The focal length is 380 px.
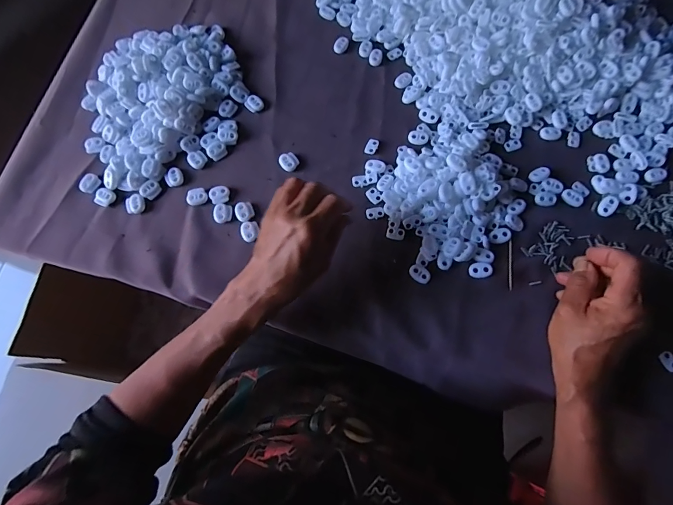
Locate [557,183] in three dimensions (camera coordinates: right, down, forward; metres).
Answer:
(0.238, -0.074, 0.411)

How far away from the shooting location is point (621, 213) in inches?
15.79

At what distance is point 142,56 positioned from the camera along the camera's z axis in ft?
1.467

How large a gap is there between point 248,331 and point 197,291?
0.101m

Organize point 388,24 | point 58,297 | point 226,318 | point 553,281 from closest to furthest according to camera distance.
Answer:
point 226,318, point 553,281, point 388,24, point 58,297

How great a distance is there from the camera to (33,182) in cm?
43.4

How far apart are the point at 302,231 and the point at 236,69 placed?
0.898 feet

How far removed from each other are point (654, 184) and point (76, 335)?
3.029 ft

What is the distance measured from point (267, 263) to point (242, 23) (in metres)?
0.357

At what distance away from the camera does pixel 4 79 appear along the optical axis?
45.95 inches

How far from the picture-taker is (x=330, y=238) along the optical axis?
0.335m

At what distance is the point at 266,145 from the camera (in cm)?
43.7

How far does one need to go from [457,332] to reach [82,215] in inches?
16.48

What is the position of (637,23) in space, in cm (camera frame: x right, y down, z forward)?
(35.1, -26.8, 44.5)

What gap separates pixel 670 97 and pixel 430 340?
1.267 feet

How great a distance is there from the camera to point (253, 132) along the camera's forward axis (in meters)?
0.442

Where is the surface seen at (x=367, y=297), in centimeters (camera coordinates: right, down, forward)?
(3.2, 4.6, 38.9)

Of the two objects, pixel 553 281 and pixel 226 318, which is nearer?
pixel 226 318

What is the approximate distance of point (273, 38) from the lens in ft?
1.577

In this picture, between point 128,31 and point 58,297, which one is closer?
point 128,31

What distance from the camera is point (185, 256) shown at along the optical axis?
40.4cm

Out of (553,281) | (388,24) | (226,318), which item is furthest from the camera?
(388,24)

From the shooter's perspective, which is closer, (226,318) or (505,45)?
(226,318)
